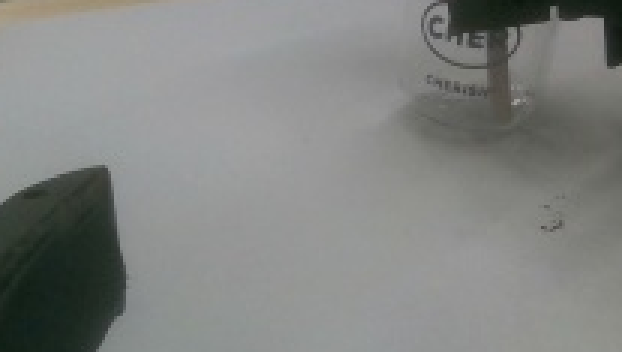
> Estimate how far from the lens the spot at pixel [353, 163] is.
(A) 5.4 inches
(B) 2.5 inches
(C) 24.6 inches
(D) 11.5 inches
D
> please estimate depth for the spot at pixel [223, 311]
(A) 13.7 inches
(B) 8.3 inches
B
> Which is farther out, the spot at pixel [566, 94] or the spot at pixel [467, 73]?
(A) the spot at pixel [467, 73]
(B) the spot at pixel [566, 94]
B
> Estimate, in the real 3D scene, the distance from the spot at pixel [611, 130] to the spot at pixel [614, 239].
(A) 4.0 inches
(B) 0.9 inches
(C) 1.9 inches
A
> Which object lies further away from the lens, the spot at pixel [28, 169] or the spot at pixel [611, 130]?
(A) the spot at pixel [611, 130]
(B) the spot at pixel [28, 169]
A
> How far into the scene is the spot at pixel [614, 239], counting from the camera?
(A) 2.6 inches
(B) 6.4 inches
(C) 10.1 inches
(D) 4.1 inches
C
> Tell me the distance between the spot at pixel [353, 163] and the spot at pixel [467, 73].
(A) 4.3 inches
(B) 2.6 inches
B
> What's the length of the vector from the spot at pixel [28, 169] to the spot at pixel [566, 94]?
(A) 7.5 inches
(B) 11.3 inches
B
